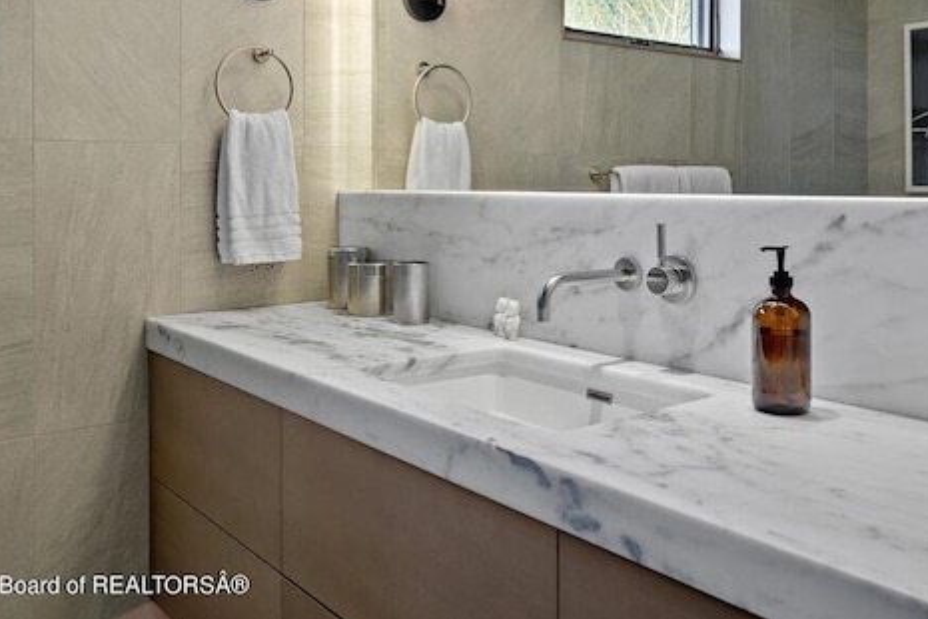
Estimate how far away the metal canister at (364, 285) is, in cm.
192.2
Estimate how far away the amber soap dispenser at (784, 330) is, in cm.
110.1
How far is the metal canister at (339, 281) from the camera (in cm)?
200.6
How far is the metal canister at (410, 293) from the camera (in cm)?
182.3
